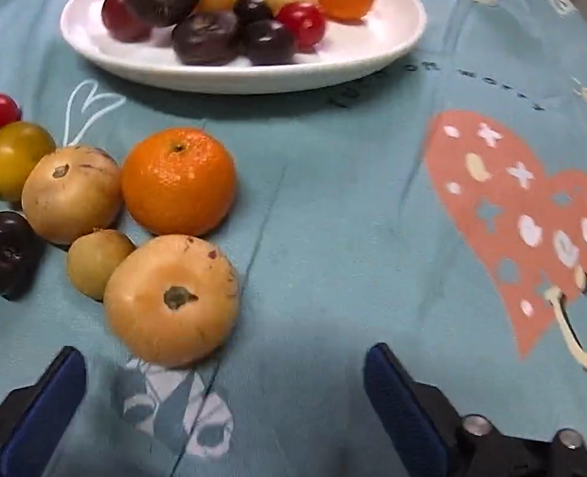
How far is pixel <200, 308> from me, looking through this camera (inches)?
4.4
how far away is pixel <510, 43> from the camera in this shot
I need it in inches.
10.6
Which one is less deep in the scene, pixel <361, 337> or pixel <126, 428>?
pixel <126, 428>
